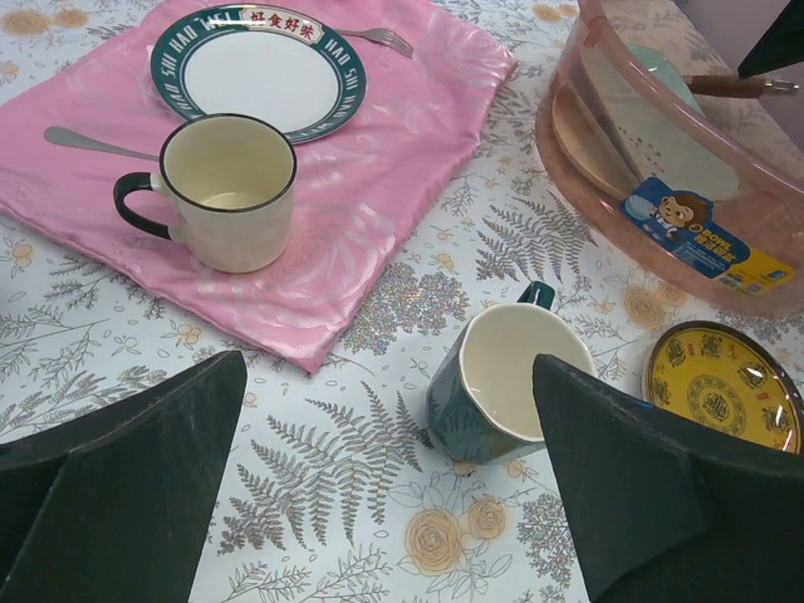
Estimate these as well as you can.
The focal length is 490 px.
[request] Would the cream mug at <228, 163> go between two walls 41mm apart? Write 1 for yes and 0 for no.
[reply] 0
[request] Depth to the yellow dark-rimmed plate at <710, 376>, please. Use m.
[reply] I'd say 0.422m.
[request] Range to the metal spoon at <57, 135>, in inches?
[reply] The metal spoon at <57, 135> sits about 16.2in away.
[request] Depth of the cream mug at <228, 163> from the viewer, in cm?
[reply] Looks like 37.4cm.
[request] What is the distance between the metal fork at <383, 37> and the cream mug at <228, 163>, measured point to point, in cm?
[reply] Somewhere around 28.8cm.
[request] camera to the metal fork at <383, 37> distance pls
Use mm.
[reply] Depth: 552mm.
